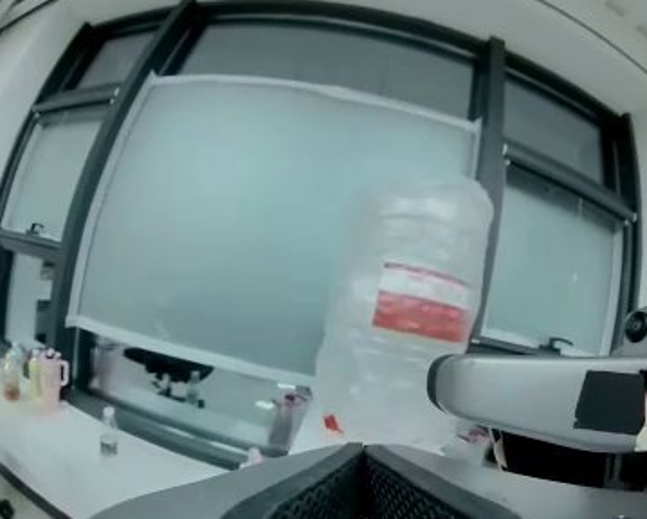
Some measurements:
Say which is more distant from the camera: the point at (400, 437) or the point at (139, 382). the point at (139, 382)
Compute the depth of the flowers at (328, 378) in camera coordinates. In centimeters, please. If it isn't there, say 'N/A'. N/A
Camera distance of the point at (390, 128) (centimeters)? 110.0 cm
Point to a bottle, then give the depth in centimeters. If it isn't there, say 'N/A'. (410, 301), 37.7 cm
